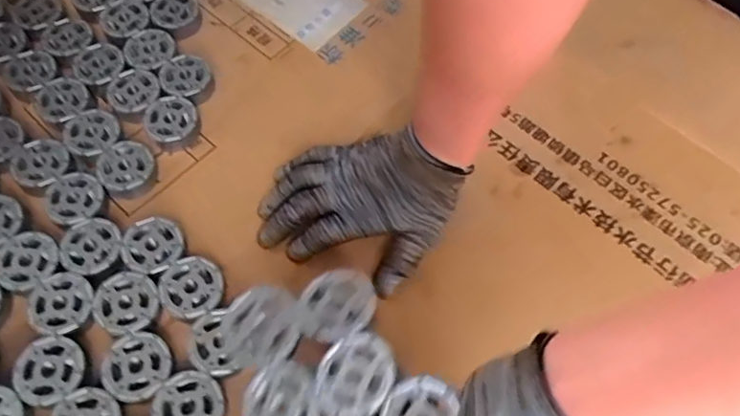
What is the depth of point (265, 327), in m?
0.40
